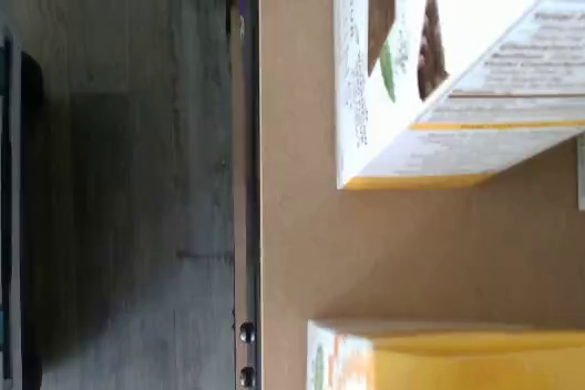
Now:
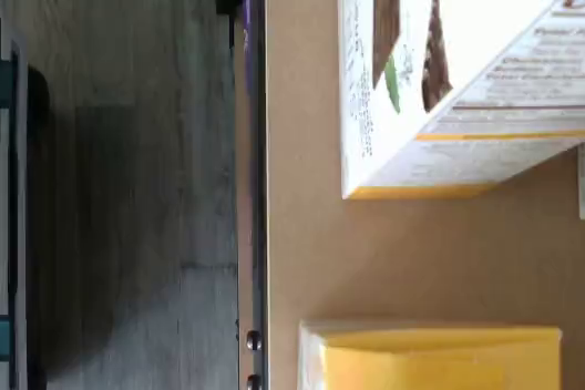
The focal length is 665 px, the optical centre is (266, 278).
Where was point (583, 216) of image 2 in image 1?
[582, 207]
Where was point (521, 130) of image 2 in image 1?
[519, 119]
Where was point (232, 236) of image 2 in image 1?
[228, 225]
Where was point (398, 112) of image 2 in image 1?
[393, 101]
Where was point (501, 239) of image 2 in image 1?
[498, 231]
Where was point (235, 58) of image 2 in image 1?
[232, 45]
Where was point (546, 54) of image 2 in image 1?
[546, 41]
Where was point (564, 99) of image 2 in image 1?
[565, 87]
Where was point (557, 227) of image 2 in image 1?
[556, 219]
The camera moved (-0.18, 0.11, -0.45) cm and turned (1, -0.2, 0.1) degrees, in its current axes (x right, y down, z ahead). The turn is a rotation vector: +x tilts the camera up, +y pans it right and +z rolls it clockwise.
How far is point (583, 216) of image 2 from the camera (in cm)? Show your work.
Same point in image 1: (582, 207)
Lens distortion: small
Corrected for the turn = (582, 207) rotated by (-1, 0.2, -0.1) degrees = (584, 218)
Parallax in y = 218 - 216 = 2 px, too small to triangulate
Estimated depth ≈ 26.5 cm
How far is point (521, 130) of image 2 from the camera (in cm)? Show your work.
Same point in image 1: (519, 119)
Lens distortion: small
Corrected for the turn = (519, 119) rotated by (-1, 0.2, -0.1) degrees = (520, 131)
Parallax in x = 520 - 521 = -1 px, too small to triangulate
Estimated depth ≈ 16.5 cm
